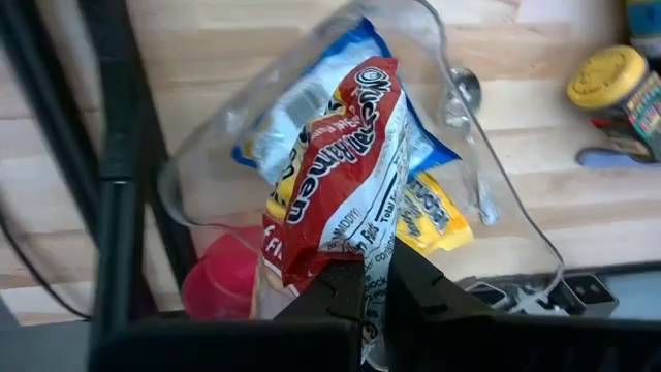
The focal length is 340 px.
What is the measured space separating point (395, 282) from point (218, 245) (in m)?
0.28

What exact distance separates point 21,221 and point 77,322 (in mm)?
129

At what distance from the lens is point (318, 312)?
6.0 centimetres

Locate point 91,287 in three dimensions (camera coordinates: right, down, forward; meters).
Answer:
(-0.252, 0.103, 0.345)

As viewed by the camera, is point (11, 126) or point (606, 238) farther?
point (606, 238)

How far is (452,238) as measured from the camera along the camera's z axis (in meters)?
0.29

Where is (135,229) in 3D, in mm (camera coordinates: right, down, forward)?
(-125, 26, 210)

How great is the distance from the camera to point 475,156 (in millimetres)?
310

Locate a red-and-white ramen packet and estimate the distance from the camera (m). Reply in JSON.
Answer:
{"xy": [346, 177], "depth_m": 0.086}

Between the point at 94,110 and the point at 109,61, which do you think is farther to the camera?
the point at 94,110

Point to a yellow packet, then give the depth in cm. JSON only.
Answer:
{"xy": [434, 211], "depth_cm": 27.6}

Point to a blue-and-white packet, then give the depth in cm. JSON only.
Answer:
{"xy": [271, 136], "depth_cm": 21.7}

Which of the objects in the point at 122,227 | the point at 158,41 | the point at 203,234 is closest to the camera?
the point at 122,227

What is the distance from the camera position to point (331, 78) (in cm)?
21.8

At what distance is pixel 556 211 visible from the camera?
36.3 centimetres

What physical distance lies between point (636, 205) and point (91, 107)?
551mm

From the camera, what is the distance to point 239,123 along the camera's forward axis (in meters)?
0.27

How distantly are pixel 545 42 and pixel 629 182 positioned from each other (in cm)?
20.5

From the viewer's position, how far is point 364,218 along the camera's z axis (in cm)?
8.4

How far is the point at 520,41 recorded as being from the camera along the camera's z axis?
0.26 meters
